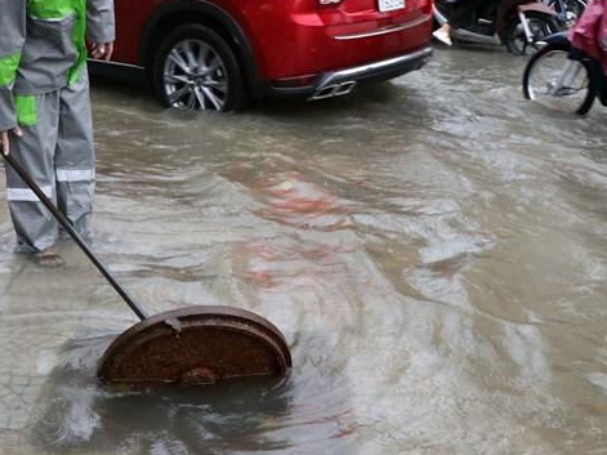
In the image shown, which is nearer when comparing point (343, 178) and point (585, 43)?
point (343, 178)

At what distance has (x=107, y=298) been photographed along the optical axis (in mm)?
4450

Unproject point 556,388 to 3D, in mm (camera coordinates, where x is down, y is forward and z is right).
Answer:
(561, 3861, 882)

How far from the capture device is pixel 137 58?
762cm

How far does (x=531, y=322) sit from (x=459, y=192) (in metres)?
1.78

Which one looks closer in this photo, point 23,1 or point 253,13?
point 23,1

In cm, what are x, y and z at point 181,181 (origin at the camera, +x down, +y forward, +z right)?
(-26, 615, -69)

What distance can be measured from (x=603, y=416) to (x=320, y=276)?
1496 mm

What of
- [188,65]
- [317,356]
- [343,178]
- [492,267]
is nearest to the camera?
[317,356]

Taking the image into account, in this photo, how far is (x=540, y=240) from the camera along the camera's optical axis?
5.32m

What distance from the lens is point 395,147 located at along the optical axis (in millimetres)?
7000

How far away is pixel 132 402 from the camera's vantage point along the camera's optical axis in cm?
363

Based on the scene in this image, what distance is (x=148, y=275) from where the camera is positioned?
15.4 feet

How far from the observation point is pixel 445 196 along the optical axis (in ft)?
19.7

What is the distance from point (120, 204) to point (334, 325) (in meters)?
1.83

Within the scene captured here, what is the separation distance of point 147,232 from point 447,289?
59.1 inches

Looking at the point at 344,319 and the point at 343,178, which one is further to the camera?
the point at 343,178

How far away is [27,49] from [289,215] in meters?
1.70

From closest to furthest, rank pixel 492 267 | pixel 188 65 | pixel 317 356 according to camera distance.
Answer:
pixel 317 356 < pixel 492 267 < pixel 188 65

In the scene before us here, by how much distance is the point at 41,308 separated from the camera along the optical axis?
4.31m

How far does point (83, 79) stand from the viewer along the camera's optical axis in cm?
478

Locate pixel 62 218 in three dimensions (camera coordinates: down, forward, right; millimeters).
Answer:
(-33, 4026, -891)

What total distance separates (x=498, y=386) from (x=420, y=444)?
0.53 m
